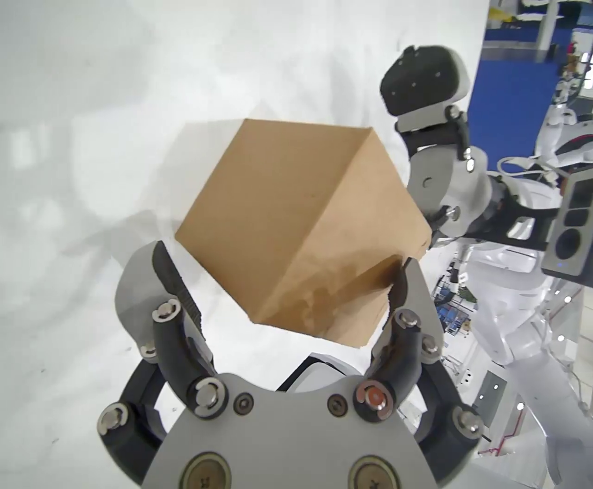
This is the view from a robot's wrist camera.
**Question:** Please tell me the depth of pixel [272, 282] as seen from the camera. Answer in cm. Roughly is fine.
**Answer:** 8 cm

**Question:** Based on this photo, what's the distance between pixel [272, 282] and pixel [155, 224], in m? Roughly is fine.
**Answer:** 0.08 m

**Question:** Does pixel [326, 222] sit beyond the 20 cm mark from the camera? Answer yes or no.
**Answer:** no

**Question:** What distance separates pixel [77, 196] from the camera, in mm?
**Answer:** 90 mm

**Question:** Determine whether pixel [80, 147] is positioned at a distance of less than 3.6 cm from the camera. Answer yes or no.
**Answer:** no

